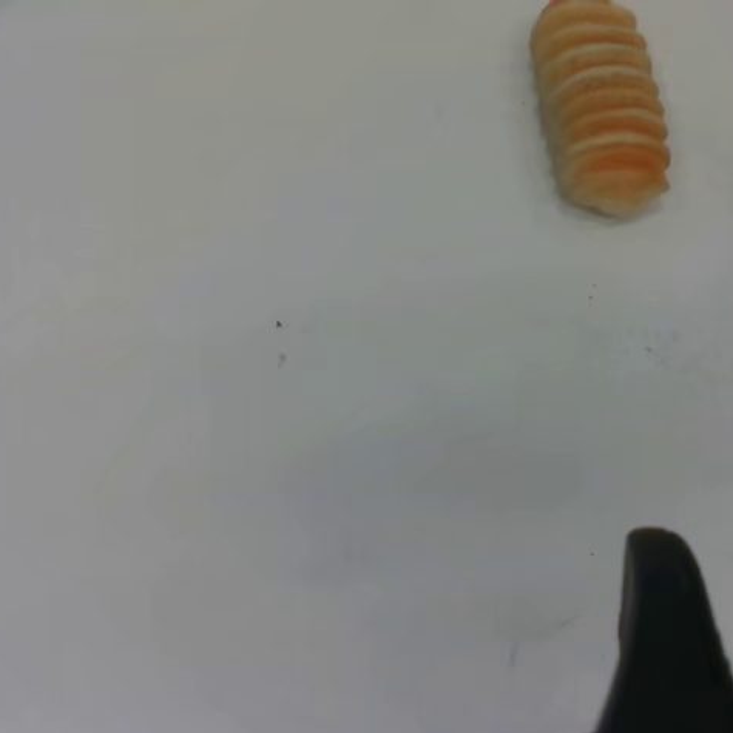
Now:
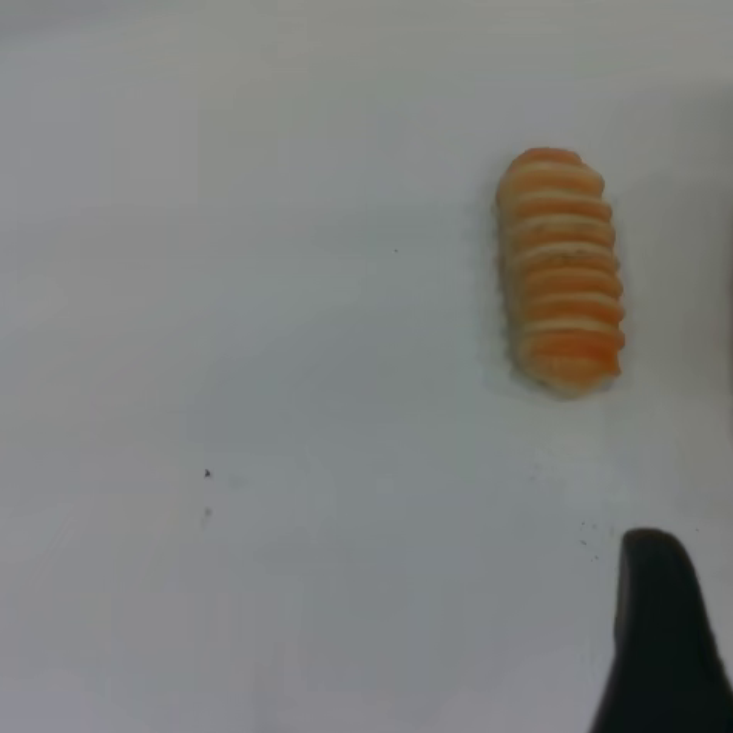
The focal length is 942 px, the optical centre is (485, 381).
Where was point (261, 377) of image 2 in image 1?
[321, 236]
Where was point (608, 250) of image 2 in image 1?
[646, 74]
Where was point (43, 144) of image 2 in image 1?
[104, 61]
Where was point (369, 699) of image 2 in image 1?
[452, 507]
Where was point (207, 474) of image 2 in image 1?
[279, 325]
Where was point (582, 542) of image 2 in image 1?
[647, 350]
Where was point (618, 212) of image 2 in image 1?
[653, 48]
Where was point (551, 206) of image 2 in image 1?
[582, 38]
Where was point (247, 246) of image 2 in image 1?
[297, 124]
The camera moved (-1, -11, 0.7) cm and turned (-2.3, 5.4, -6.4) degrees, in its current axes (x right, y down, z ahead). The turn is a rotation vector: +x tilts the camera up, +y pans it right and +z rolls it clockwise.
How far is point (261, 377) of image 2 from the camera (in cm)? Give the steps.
In image 1: (321, 236)
Lens distortion: small
Without the rotation = (321, 236) rotated by (2.3, -5.4, 6.4) degrees = (246, 171)
Disparity in y = 171 − 377 = -206 px
Pixels from centre = 171 − 381 = -210 px
Depth = (focal length × move down − pixels from centre × move ahead) / disparity = (942 × (-11) − (-210) × 0.7) / (-206) = (-10362 − (-147)) / (-206) = -10215 / (-206) = 49.6 cm
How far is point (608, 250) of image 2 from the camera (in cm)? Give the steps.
In image 1: (646, 74)
Lens distortion: small
Without the rotation = (646, 74) rotated by (2.3, -5.4, 6.4) degrees = (593, 51)
Disparity in y = 51 − 250 = -199 px
Pixels from centre = 51 − 381 = -330 px
Depth = (focal length × move down − pixels from centre × move ahead) / disparity = (942 × (-11) − (-330) × 0.7) / (-199) = (-10362 − (-231)) / (-199) = -10131 / (-199) = 50.9 cm
